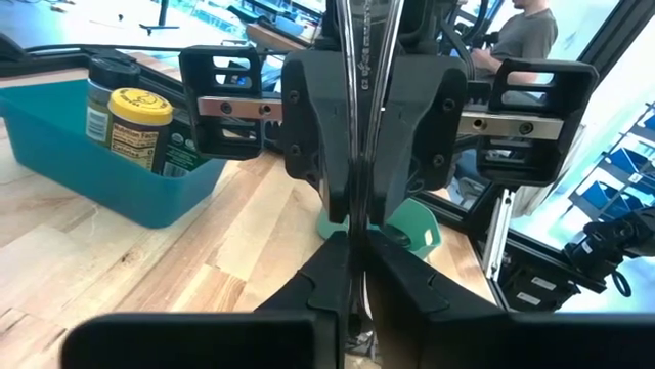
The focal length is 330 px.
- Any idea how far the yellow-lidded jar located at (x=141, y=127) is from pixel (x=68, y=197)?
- 10.8 centimeters
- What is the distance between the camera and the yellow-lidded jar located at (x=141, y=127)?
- 28.3 centimeters
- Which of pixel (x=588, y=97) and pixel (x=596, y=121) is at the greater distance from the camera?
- pixel (x=596, y=121)
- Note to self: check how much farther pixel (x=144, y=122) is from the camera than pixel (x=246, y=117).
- 11.6 centimeters
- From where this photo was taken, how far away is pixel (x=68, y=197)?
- 30.9 centimeters
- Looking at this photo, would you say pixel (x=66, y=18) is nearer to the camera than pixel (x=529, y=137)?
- no
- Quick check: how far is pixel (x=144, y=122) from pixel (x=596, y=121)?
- 412.8 centimeters
